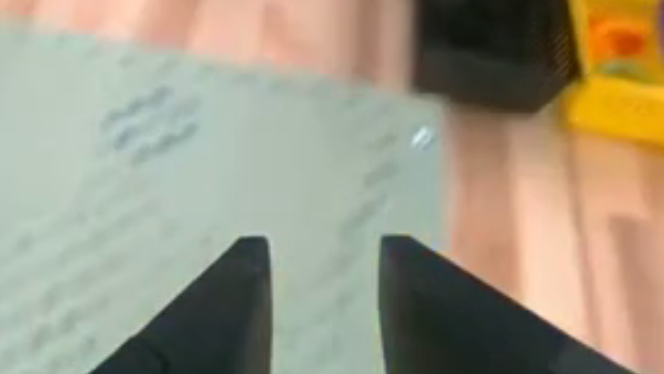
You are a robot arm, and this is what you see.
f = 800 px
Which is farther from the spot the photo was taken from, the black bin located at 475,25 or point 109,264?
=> black bin located at 475,25
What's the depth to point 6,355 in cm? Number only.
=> 24.6
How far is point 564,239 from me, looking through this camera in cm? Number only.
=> 50.2
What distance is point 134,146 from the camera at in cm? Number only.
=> 30.5
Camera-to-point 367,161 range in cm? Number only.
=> 32.4
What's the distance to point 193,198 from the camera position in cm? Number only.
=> 29.6
